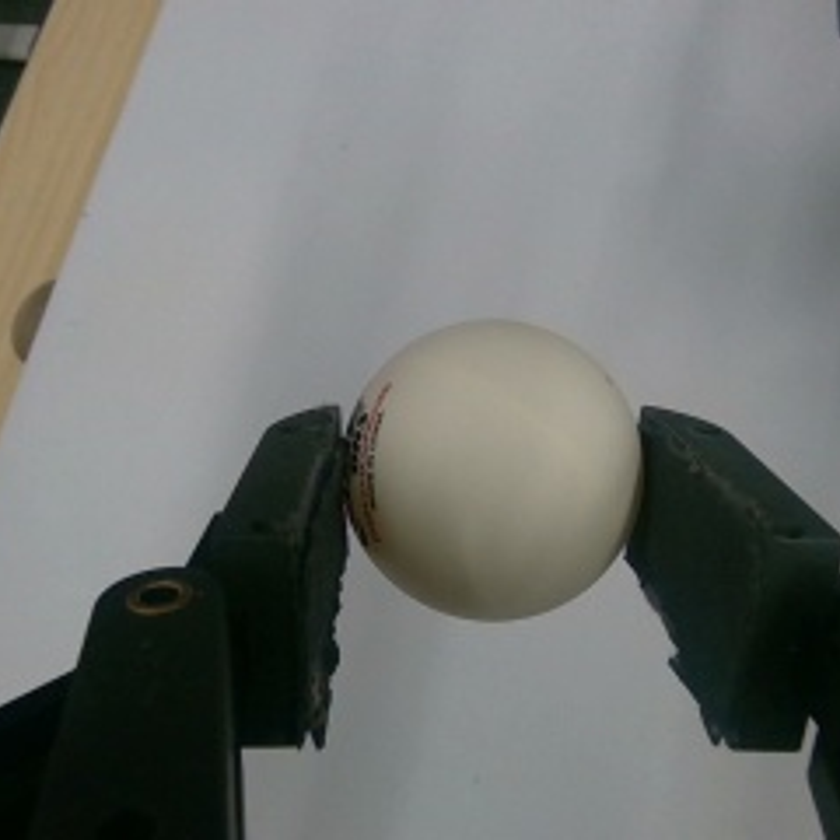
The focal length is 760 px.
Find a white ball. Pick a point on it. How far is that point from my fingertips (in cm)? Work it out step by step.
Where the fingertips would meet: pixel (488, 470), depth ≈ 11.4 cm
White ball: pixel (495, 470), depth ≈ 7.8 cm
Forward = object depth - fingertip depth = 7.8 - 11.4 = -3.6 cm
Right of the fingertips ≈ -0.2 cm
Down from the fingertips ≈ -0.2 cm
Distance = √(forward² + right² + down²) = √((-3.6)² + (-0.2)² + (-0.2)²) = 3.6 cm
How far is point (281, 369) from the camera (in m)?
0.327
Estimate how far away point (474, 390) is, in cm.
8.2
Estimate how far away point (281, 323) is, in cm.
33.3
